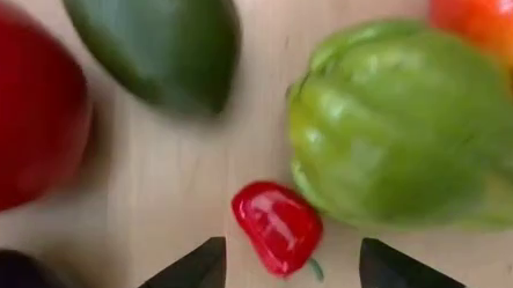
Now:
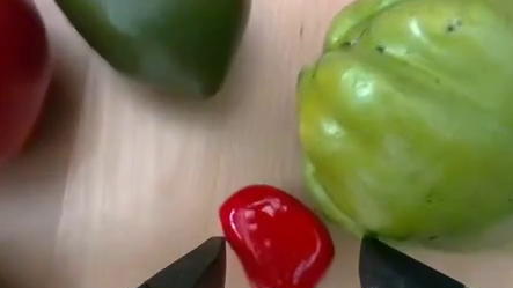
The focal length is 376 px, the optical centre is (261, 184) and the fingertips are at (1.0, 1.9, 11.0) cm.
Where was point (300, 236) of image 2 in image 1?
[295, 219]
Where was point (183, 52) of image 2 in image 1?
[194, 86]
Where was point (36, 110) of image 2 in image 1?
[84, 138]
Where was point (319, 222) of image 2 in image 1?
[309, 207]
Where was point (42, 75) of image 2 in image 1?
[86, 111]
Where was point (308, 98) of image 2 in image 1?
[294, 115]
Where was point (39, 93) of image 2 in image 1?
[86, 125]
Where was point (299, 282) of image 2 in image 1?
[297, 254]
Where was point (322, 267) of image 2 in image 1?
[315, 241]
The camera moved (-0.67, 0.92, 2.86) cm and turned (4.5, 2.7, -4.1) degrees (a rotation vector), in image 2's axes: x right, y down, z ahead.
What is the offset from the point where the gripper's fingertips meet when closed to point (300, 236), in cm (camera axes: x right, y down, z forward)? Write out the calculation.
Match in image 1: (295, 219)
Lens distortion: small
Without the rotation = (295, 219) rotated by (-4.5, -2.7, 4.1) degrees = (274, 251)
Shift in x = 274 - 300 = -26 px
Pixels from centre = 274 - 261 = 13 px
Depth = (focal length * move right - pixels from centre * move ahead) / shift = (376 * (-0.67) - 13 * 2.86) / (-26) = (-251.92 - 37.18) / (-26) = -289.1 / (-26) = 11.1 cm
Right of the camera = (x - centre x) * depth / focal length = (300 - 261) * 11.1 / 376 = 1.2 cm
Down from the camera = (y - centre y) * depth / focal length = (236 - 184) * 11.1 / 376 = 1.5 cm
Offset = (right, down, depth) - fingertips = (1.2, 1.5, 11.1) - (1.0, 1.9, 11.0) = (0.2, -0.4, 0.1) cm
Between the fingers? yes
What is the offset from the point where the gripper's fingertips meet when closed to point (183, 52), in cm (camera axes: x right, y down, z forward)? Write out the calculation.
Match in image 1: (194, 86)
Lens distortion: small
Without the rotation = (194, 86) rotated by (-4.5, -2.7, 4.1) degrees = (183, 111)
Shift in y = 111 - 52 = 59 px
Pixels from centre = 111 - 184 = -73 px
Depth = (focal length * move down - pixels from centre * move ahead) / shift = (376 * 0.92 - (-73) * 2.86) / 59 = (345.92 - (-208.78)) / 59 = 554.7 / 59 = 9.4 cm
Right of the camera = (x - centre x) * depth / focal length = (183 - 261) * 9.4 / 376 = -2.0 cm
Down from the camera = (y - centre y) * depth / focal length = (52 - 184) * 9.4 / 376 = -3.3 cm
Offset = (right, down, depth) - fingertips = (-2.0, -3.3, 9.4) - (1.0, 1.9, 11.0) = (-3.0, -5.2, -1.6) cm
Between the fingers? no
